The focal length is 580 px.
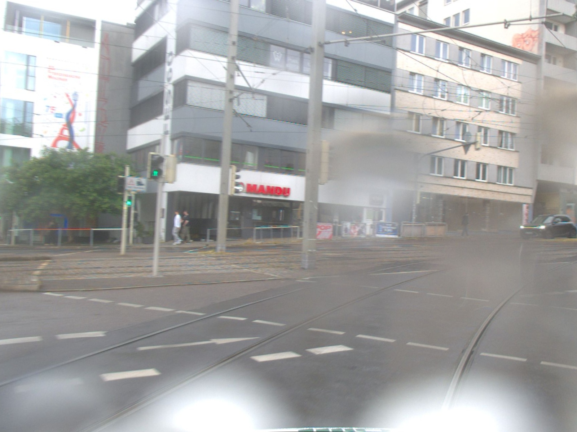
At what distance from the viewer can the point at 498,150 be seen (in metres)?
46.2

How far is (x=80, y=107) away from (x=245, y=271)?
32.7 meters

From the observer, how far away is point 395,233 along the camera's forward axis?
37.1 meters

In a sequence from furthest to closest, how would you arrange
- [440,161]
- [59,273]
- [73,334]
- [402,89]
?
[440,161]
[402,89]
[59,273]
[73,334]

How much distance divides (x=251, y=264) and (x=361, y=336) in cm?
1015

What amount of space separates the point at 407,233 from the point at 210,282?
27.1 meters

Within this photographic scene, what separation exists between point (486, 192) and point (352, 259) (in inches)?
1196

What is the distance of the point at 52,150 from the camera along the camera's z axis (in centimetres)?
3575

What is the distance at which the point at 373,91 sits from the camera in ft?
131

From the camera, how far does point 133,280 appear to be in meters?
12.8

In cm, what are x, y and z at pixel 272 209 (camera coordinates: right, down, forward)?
(-100, -41, 3769)

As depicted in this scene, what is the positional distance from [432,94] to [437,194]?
717 cm

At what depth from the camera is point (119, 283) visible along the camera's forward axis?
40.8 feet

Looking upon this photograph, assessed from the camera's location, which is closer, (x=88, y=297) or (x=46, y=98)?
(x=88, y=297)

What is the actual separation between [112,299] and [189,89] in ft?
80.9

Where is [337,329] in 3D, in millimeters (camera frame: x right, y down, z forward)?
(645, 1437, 7674)

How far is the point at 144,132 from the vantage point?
39720 millimetres

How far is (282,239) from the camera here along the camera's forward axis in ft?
109

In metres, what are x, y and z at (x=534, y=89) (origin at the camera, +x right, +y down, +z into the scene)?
(20.90, -10.28, 48.52)

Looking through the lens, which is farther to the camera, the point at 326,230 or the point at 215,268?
the point at 326,230

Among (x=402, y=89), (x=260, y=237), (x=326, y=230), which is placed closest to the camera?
(x=326, y=230)

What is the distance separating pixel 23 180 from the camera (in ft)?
114

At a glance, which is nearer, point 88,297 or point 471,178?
point 88,297
